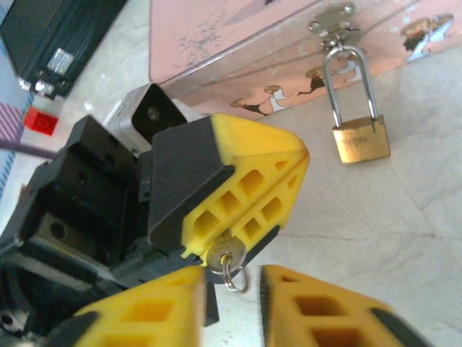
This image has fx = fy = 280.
To nudge the padlock with the gripper, which way should the gripper head, left or right, from the camera's view? Right.
When adding a border on one side to centre the padlock, which side gets the border, left or right? Right.
